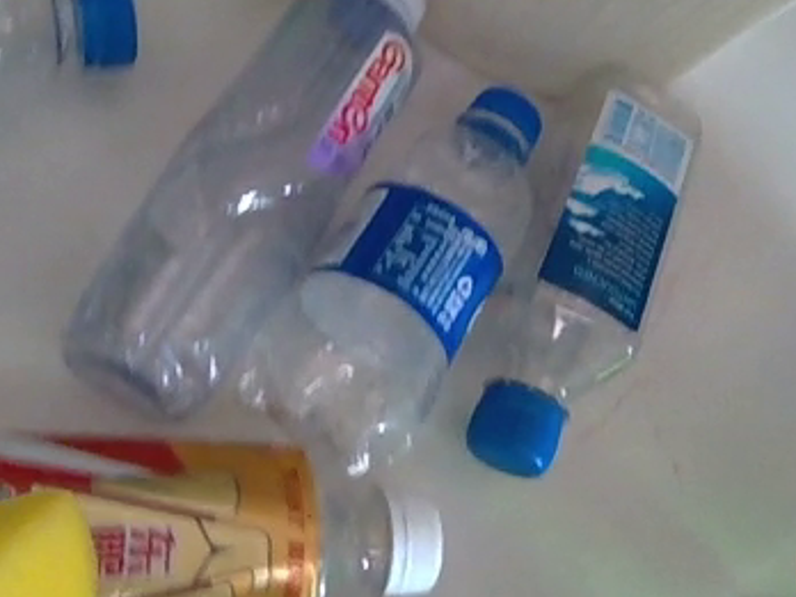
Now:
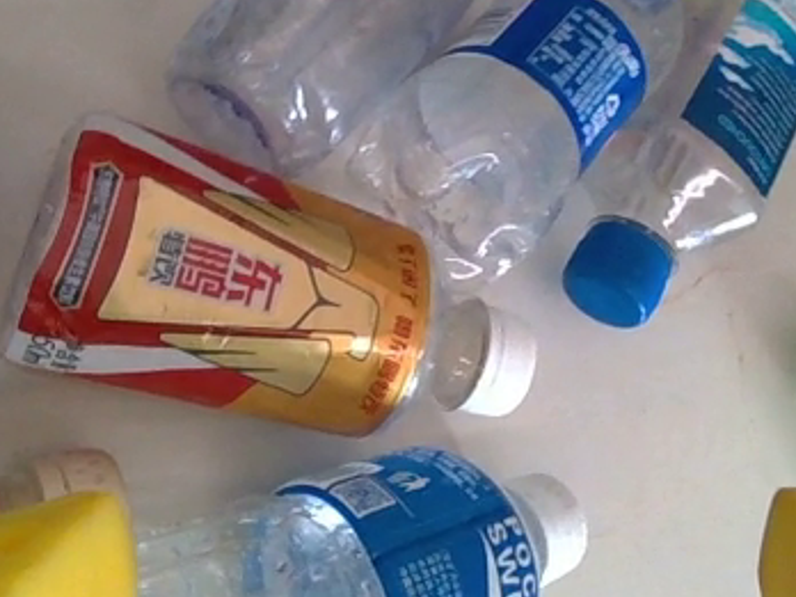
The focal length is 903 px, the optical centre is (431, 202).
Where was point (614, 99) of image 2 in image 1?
[466, 281]
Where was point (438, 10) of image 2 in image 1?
[291, 238]
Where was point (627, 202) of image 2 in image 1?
[510, 363]
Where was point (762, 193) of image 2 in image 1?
[632, 327]
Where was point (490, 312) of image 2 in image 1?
[389, 499]
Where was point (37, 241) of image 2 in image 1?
out of view
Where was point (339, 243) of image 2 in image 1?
[224, 490]
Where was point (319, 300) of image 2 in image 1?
[213, 550]
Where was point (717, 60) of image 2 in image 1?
[566, 214]
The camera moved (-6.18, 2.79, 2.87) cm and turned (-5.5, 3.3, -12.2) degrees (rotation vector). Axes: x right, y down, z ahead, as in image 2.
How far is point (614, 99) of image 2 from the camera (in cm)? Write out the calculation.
Match in image 1: (466, 281)
Lens distortion: small
Without the rotation = (466, 281) rotated by (5.5, -3.3, 12.2) degrees = (406, 195)
Parallax in x = 406 − 614 = -208 px
Pixels from centre = 406 − 431 = -25 px
Depth = (focal length × move right − pixels from centre × move ahead) ÷ parallax = (903 × (-6.18) − (-25) × 2.87) ÷ (-208) = (-5580.54 − (-71.75)) ÷ (-208) = -5508.79 ÷ (-208) = 26.5 cm
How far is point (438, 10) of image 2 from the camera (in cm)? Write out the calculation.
Match in image 1: (291, 238)
Lens distortion: small
Without the rotation = (291, 238) rotated by (5.5, -3.3, 12.2) degrees = (242, 115)
Parallax in x = 242 − 438 = -196 px
Pixels from centre = 242 − 431 = -189 px
Depth = (focal length × move right − pixels from centre × move ahead) ÷ parallax = (903 × (-6.18) − (-189) × 2.87) ÷ (-196) = (-5580.54 − (-542.43)) ÷ (-196) = -5038.11 ÷ (-196) = 25.7 cm
